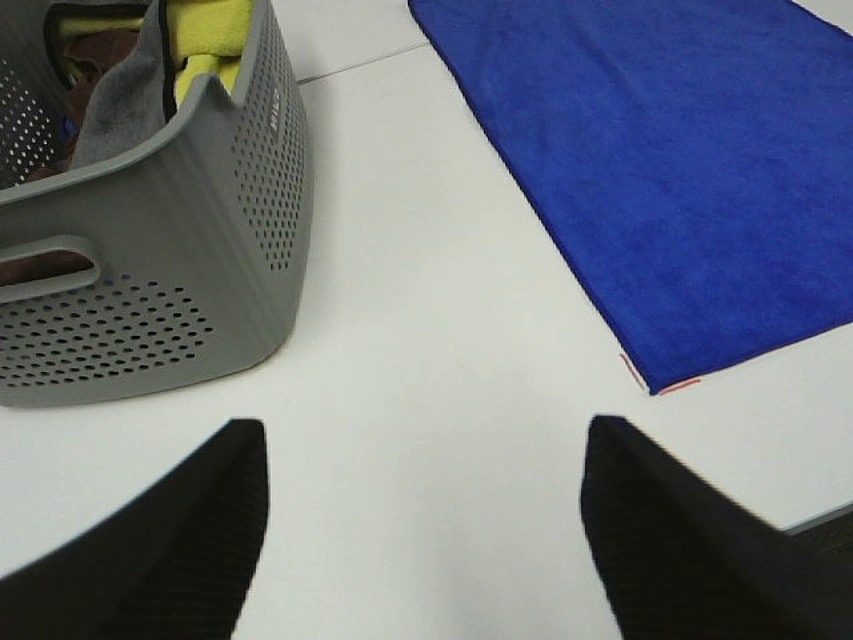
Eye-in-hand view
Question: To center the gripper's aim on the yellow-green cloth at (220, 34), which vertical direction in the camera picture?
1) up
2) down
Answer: 1

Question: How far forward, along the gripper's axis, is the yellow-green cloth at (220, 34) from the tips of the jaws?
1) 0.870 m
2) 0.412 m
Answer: 2

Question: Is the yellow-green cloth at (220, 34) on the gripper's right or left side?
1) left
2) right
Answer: 1

